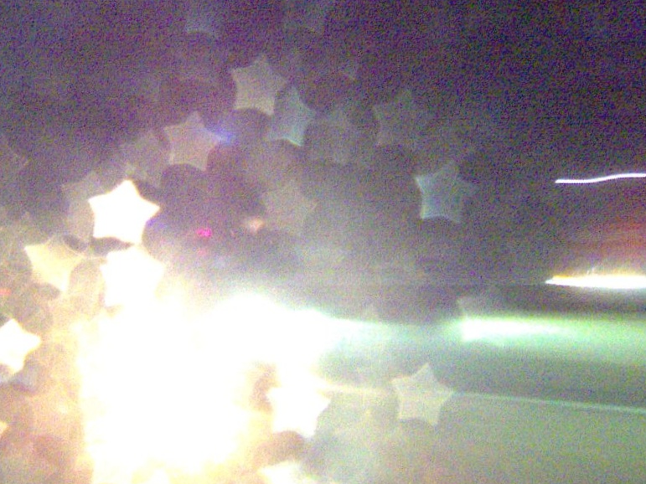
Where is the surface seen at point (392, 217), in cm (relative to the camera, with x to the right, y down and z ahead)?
(369, -132, 4778)

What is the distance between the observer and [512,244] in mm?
39885

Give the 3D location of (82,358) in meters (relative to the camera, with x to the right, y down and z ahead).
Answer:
(-2.01, 0.95, 6.75)

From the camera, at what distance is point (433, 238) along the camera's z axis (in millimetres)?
45036

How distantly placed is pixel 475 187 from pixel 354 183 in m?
7.09

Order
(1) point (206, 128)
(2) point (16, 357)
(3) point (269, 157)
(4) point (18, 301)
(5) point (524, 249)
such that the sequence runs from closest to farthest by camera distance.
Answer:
(2) point (16, 357), (4) point (18, 301), (5) point (524, 249), (3) point (269, 157), (1) point (206, 128)

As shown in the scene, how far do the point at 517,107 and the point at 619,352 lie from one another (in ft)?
158

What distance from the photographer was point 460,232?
44.9 m

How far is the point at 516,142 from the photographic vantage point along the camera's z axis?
49085 millimetres

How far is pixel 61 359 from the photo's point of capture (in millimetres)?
6638

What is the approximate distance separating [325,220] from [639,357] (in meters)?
35.3

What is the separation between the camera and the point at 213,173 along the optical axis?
2232 inches

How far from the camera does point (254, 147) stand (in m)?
58.3

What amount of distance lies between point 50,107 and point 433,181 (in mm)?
32678

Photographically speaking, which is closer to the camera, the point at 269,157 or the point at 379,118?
the point at 269,157

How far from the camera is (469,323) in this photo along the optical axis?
11676mm

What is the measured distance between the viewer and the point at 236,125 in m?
63.6

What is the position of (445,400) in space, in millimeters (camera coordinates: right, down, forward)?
(1341, 1741, 9711)

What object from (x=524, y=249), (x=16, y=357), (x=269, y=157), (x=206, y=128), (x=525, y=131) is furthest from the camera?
(x=206, y=128)

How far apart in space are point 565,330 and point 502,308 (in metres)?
0.82

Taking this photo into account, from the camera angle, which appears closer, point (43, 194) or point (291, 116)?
point (291, 116)

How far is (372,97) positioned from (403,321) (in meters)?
47.9

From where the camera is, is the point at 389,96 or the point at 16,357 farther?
the point at 389,96
